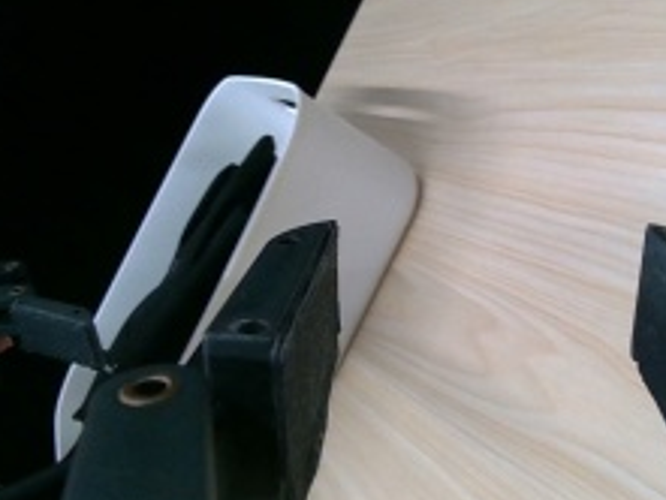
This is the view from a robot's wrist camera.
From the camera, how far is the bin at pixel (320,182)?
34.8 cm
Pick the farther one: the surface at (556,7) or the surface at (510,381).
the surface at (556,7)
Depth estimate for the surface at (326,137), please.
34.9 cm
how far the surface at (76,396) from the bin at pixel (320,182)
27.1 cm
